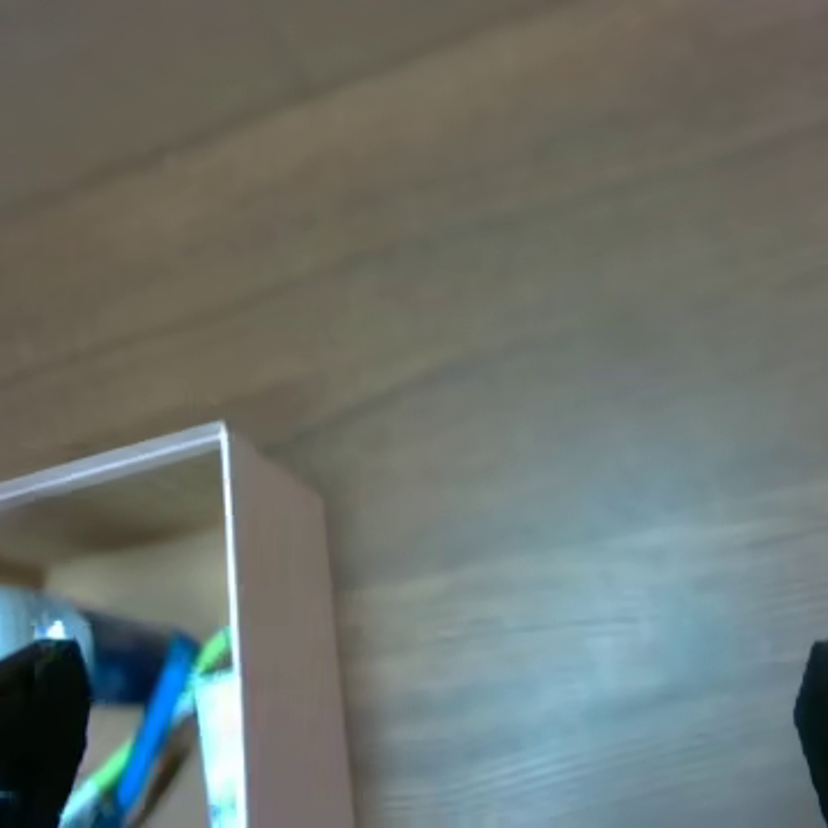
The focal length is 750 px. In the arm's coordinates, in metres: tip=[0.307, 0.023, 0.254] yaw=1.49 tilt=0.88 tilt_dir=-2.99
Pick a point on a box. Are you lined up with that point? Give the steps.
Box: pixel (166, 530)
Going straight down, the gripper lands at: (593, 725)
Gap right in the image ≈ -0.229 m
Gap up in the image ≈ 0.101 m
Image right, in the arm's axes = (cos(yaw), sin(yaw)) = (cos(1.49), sin(1.49)) = (0.081, 0.997)
Image up, in the arm's axes = (-sin(yaw), cos(yaw)) = (-0.997, 0.081)
Move = gap right * image right + gap up * image up = -0.229 * (0.081, 0.997) + 0.101 * (-0.997, 0.081) = (-0.119, -0.220) m
New position = tip + move = (0.307, 0.023) + (-0.119, -0.220) = (0.188, -0.197) m
Distance to move = sqrt((-0.119)^2 + (-0.220)^2) = 0.250 m
Lined up (within 0.02 m)? 0.250 >= 0.02, so no
